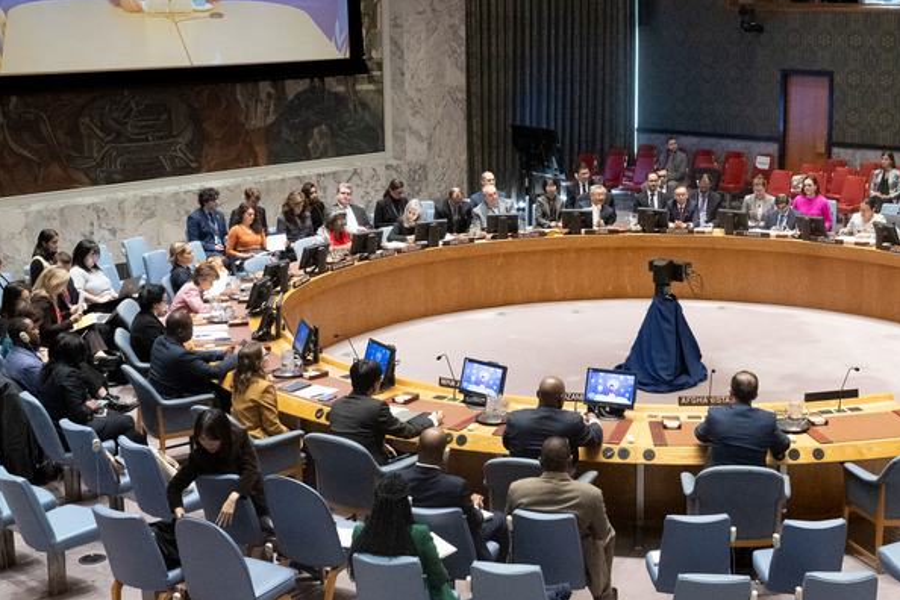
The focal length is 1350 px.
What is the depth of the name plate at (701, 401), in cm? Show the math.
Edges: (676, 401), (732, 401)
Actual size: about 33.0 cm
Size in the image = 732 - 676 = 56 px
Depth = focal length * actual size / size in the image = 1350 * 33.0 / 56 = 795.5 cm
